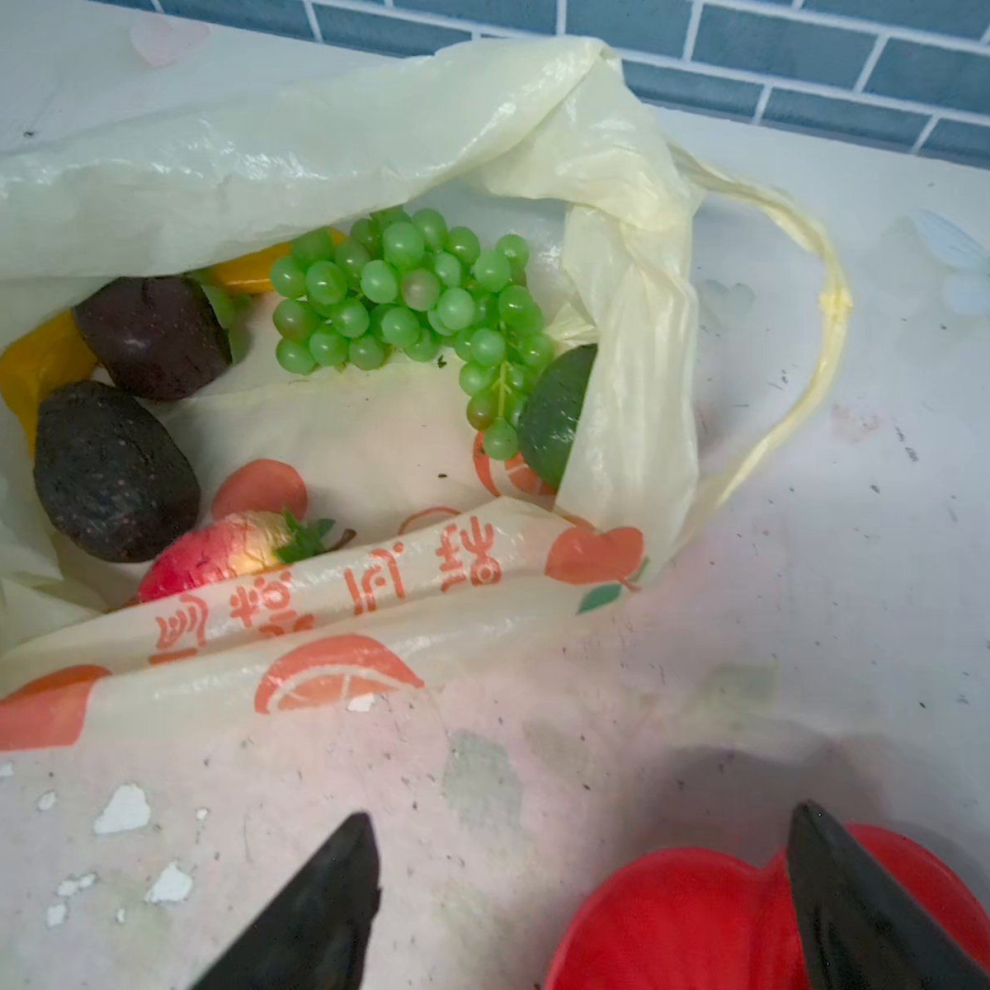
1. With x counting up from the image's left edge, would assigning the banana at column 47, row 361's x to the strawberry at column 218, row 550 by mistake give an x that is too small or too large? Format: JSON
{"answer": "too small"}
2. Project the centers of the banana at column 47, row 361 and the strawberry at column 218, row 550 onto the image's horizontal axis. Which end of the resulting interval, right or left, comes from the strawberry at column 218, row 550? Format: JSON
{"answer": "right"}
